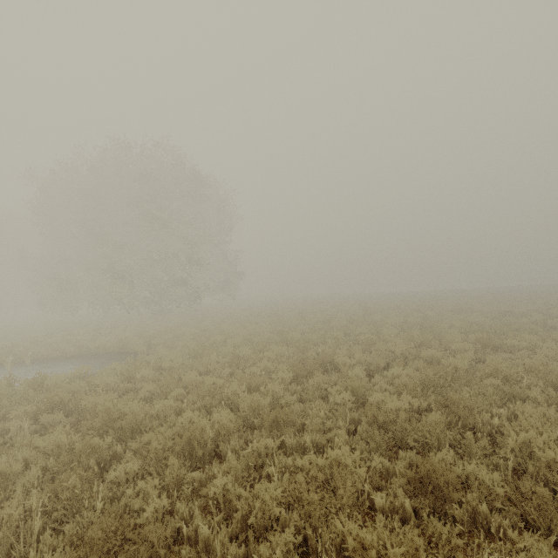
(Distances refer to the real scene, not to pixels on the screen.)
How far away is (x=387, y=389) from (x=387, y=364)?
2.33 meters

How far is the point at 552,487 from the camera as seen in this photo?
3.78m

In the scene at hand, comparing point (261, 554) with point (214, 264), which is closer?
point (261, 554)

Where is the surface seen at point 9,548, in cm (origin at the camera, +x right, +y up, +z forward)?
(-331, -331, 342)

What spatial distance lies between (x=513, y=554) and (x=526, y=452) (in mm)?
2223

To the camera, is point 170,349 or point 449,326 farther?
point 449,326

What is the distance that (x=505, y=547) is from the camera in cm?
296

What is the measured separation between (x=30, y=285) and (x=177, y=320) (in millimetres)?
15687

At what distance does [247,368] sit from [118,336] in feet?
38.9

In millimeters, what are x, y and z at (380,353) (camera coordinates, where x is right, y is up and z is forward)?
(3493, -2563, 9594)

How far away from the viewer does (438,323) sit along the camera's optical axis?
47.6 ft

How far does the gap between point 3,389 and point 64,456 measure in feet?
17.8

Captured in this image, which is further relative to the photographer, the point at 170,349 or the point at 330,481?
the point at 170,349

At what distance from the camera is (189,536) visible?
3.38 m

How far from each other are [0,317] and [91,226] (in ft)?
84.8

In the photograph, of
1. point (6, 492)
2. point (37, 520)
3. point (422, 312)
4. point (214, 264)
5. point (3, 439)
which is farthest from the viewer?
point (214, 264)

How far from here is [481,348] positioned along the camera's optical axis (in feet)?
34.0

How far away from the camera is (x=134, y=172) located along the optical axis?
26734 millimetres

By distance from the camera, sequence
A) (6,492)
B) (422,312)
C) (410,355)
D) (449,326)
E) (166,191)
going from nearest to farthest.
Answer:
(6,492), (410,355), (449,326), (422,312), (166,191)

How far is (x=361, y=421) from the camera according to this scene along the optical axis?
5.86 m

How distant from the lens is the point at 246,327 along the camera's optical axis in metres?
17.2
